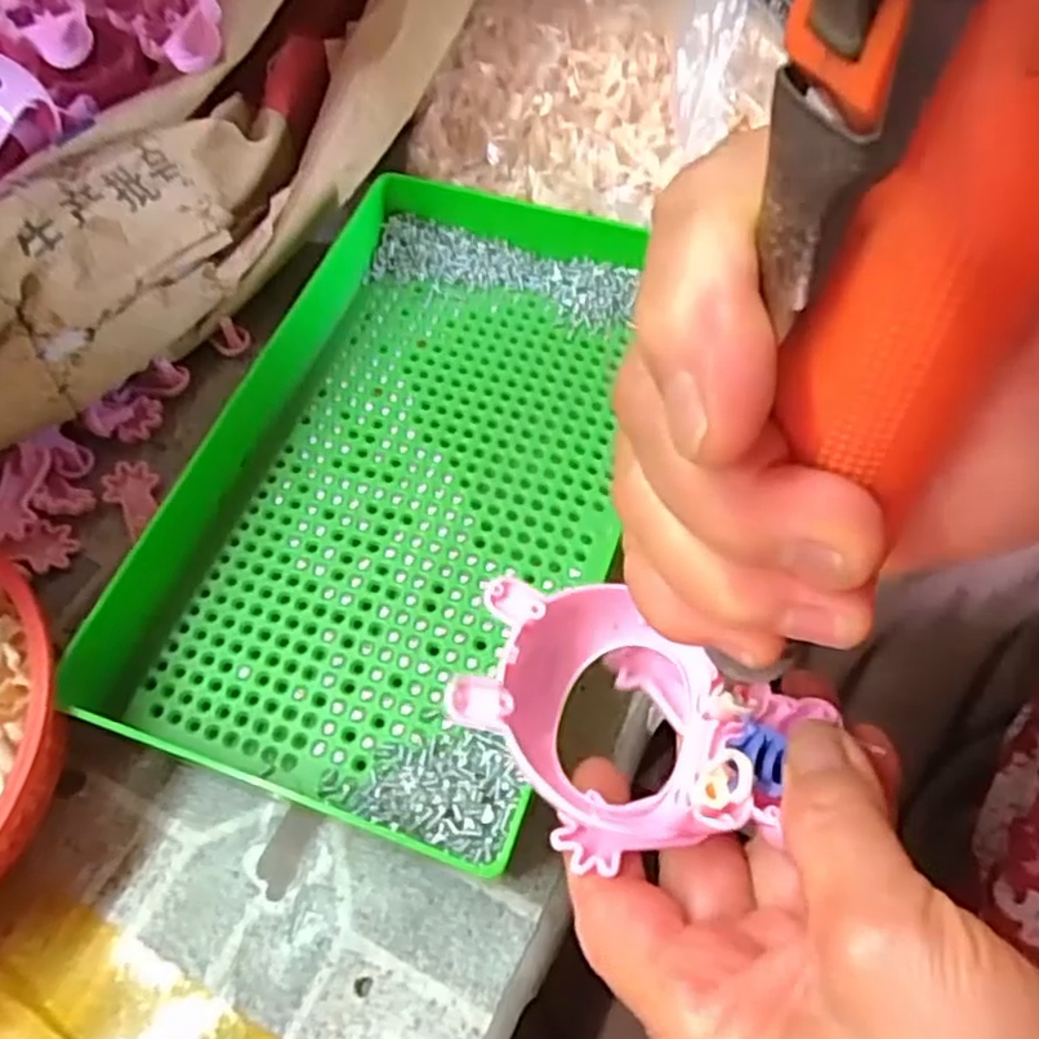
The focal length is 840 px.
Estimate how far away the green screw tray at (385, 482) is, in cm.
30.7
